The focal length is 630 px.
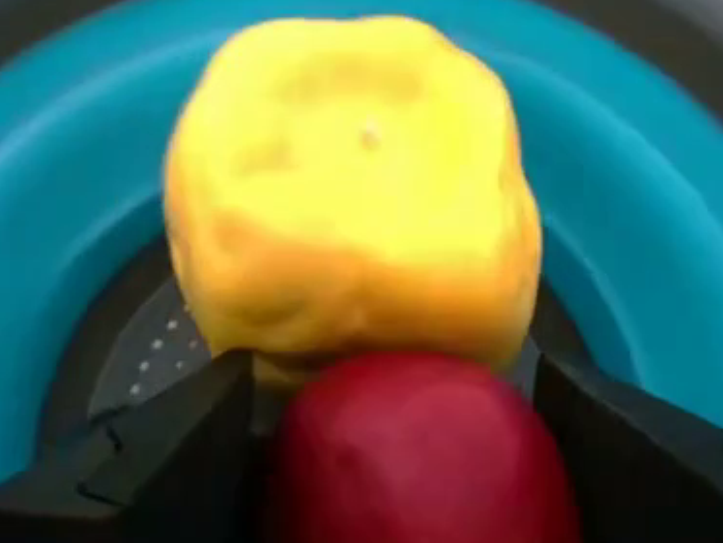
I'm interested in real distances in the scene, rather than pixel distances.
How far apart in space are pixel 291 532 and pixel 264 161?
0.180ft

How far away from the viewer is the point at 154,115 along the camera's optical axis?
0.475 ft

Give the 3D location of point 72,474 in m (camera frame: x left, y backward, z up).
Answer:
(0.029, -0.062, -0.020)

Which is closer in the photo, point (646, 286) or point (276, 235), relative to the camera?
point (276, 235)

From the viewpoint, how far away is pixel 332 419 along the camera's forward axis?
88 millimetres

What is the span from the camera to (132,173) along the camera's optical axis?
14.7cm

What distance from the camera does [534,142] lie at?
0.141 meters

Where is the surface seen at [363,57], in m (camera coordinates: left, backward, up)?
(0.000, -0.103, 0.035)

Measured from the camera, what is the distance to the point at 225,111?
98 millimetres

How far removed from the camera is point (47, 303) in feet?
0.461

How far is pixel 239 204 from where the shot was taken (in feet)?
0.309

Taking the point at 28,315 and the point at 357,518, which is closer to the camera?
the point at 357,518

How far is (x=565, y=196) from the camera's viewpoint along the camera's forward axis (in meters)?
0.141

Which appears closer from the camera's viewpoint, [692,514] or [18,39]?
[692,514]

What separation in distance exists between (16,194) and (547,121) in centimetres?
11.9

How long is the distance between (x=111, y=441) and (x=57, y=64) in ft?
0.329

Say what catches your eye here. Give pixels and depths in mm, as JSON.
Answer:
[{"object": "yellow fruit", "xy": [355, 187], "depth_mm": 97}, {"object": "red fruit", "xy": [423, 483], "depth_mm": 82}]
